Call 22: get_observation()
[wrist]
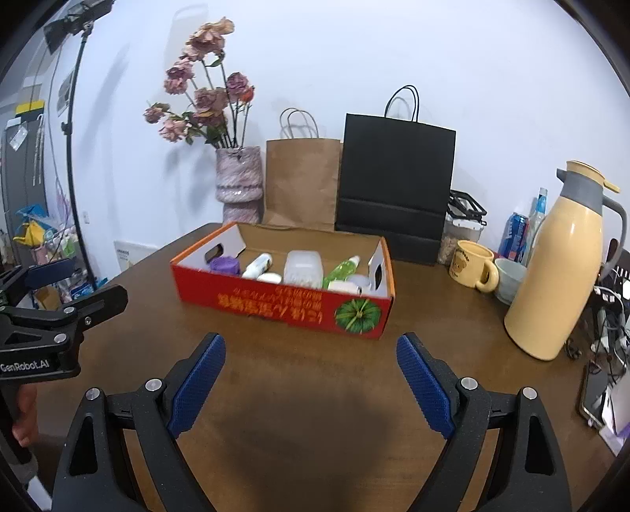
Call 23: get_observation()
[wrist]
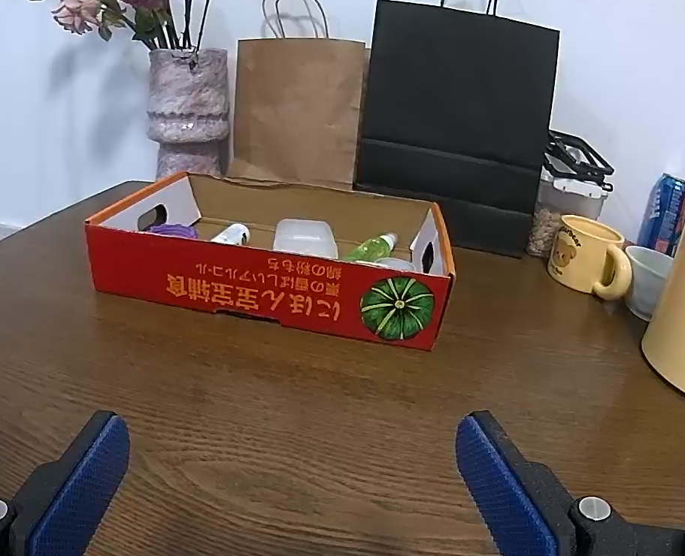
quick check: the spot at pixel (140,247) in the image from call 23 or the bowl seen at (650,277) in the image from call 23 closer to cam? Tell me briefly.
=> The spot at pixel (140,247) in the image from call 23 is closer to the camera.
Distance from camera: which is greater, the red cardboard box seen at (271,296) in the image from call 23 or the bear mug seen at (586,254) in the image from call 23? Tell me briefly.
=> That would be the bear mug.
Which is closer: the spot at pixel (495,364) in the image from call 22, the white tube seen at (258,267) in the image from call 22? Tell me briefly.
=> The spot at pixel (495,364) in the image from call 22 is in front.
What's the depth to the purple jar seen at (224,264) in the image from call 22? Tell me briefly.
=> It's about 0.405 m away.
